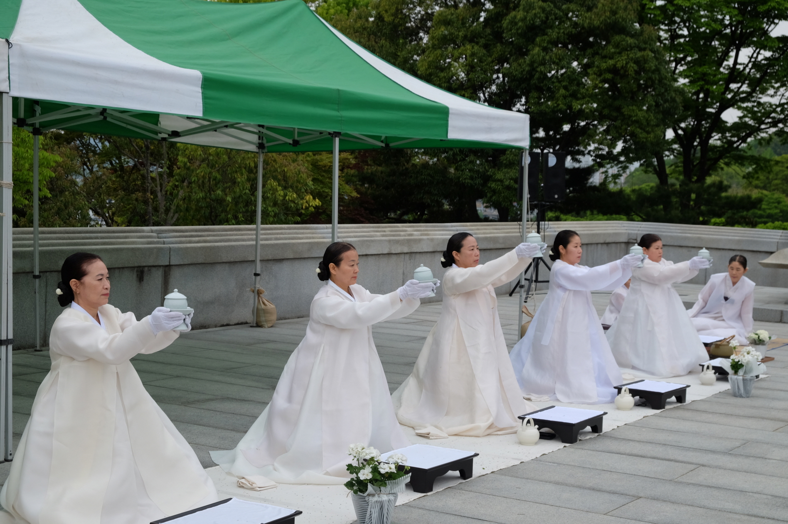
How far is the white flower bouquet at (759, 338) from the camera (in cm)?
832.8
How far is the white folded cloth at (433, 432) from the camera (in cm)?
577.7
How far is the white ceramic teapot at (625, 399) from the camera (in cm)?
675.8
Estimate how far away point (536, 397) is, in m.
7.021
